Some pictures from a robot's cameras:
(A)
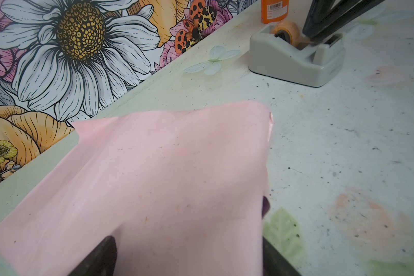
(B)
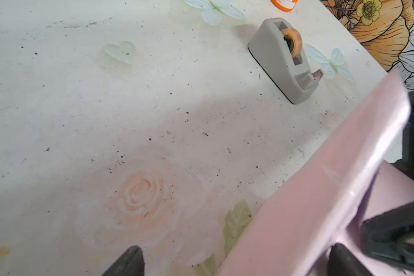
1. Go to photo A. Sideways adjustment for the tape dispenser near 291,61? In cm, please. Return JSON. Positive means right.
{"right_cm": 14.4}
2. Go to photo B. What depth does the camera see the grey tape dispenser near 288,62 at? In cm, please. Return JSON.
{"value_cm": 33.2}
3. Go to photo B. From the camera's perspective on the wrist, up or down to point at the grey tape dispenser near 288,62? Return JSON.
{"value": "up"}
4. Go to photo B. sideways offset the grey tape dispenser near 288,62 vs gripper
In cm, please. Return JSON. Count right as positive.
{"right_cm": 7.6}
